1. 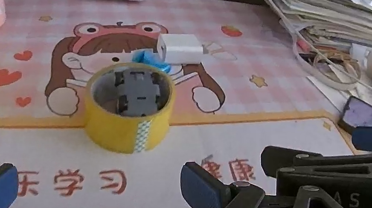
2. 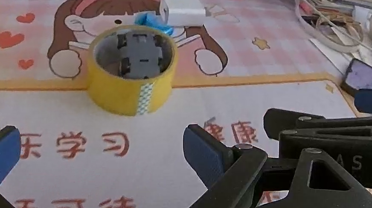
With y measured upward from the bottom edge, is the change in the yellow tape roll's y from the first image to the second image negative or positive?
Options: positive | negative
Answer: positive
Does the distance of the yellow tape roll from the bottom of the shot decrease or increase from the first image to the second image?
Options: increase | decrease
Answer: increase
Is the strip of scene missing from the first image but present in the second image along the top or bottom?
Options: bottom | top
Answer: bottom
